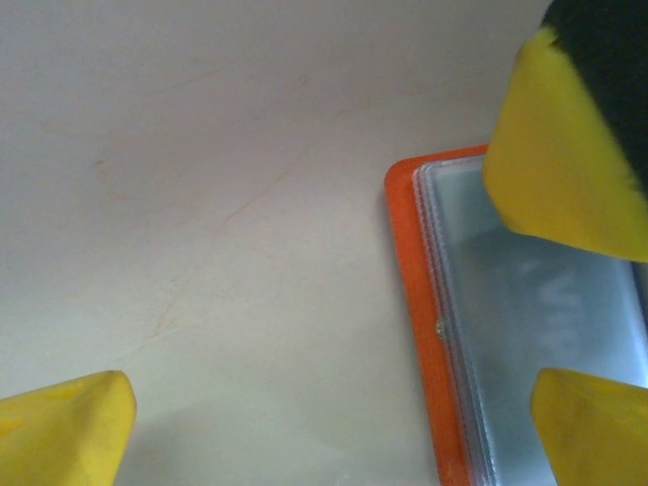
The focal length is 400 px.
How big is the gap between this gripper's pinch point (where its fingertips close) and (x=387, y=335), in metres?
0.03

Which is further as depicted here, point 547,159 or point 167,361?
point 167,361

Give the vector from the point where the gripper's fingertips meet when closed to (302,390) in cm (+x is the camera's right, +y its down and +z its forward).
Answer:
(-0.8, 0.9, 2.5)

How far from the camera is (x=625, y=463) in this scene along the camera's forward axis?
0.07m

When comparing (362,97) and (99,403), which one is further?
(362,97)

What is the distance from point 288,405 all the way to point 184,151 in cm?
8.4

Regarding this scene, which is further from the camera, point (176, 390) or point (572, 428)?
point (176, 390)

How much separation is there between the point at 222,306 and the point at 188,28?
0.299ft

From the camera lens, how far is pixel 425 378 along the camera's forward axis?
0.391 ft

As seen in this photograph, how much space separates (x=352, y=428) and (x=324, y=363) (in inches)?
0.82

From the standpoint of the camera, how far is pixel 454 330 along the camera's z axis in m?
0.12

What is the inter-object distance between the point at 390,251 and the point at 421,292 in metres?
0.02

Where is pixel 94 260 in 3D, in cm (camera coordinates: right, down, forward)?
(-7.0, 0.6, 12.1)

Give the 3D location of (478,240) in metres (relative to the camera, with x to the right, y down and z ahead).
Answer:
(0.048, -0.001, 0.124)

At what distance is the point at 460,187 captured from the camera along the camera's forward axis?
0.13 meters

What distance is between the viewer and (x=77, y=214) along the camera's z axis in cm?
12.2

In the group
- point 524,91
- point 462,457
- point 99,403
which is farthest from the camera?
point 462,457

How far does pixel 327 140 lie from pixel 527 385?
9.7 centimetres

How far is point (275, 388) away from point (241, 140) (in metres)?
0.08

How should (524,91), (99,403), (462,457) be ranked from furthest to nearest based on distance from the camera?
(462,457), (99,403), (524,91)

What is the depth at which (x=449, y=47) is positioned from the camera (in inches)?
5.18

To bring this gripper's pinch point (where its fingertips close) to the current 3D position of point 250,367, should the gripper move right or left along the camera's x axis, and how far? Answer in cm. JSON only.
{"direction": "left", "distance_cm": 2.4}

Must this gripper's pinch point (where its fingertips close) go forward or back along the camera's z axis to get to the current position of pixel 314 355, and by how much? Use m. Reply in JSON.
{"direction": "forward", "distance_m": 0.026}

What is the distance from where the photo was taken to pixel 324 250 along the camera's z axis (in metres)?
0.12

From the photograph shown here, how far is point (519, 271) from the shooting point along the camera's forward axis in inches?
4.84

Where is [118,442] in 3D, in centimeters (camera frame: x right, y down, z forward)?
(-4.7, 4.5, 8.9)

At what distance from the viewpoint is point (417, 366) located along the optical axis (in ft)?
0.39
